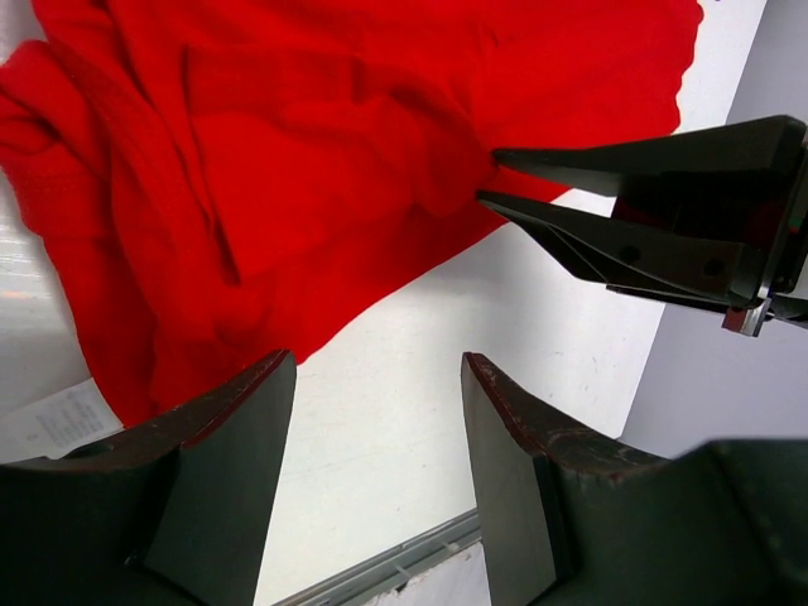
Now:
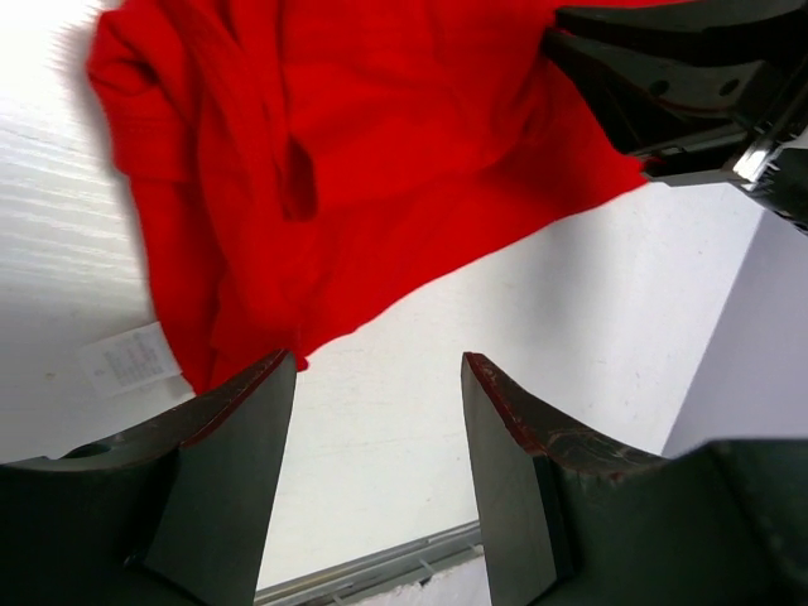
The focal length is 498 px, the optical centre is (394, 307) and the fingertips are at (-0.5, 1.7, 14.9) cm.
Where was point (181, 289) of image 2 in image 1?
[112, 343]
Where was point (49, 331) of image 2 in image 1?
out of view
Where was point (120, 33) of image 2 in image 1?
[10, 92]
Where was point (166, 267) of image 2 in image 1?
[93, 322]
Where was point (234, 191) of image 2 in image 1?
[155, 247]
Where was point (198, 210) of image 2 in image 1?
[123, 262]
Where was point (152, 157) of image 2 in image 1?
[64, 215]
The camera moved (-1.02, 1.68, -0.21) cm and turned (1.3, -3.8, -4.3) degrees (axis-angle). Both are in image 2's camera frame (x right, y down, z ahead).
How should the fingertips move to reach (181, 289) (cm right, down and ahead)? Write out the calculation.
Match in image 1: (112, 343)
Lens distortion: small
Without the rotation = (112, 343) rotated by (-1.3, 3.8, 4.3) degrees = (151, 334)
Disparity in y = 334 - 289 = 45 px
Pixels from centre = 334 - 307 = 27 px
Depth = (focal length * move down - pixels from centre * move ahead) / disparity = (498 * 1.68 - 27 * (-0.21)) / 45 = (836.64 - (-5.67)) / 45 = 842.31 / 45 = 18.7 cm
Right of the camera = (x - centre x) * depth / focal length = (181 - 394) * 18.7 / 498 = -8.0 cm
Down from the camera = (y - centre y) * depth / focal length = (289 - 307) * 18.7 / 498 = -0.7 cm
Offset = (right, down, depth) - fingertips = (-8.0, -0.7, 18.7) - (-0.5, 1.7, 14.9) = (-7.5, -2.4, 3.8) cm
Between the fingers? no
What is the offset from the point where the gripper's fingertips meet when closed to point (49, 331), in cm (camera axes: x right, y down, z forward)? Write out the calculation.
Match in image 1: out of view, so can't triangulate
Depth by eye: about 17.5 cm
Right of the camera: about -12.3 cm
Down from the camera: about 0.8 cm
Offset = (right, down, depth) - fingertips = (-12.3, 0.8, 17.5) - (-0.5, 1.7, 14.9) = (-11.8, -0.9, 2.6) cm
Between the fingers? no
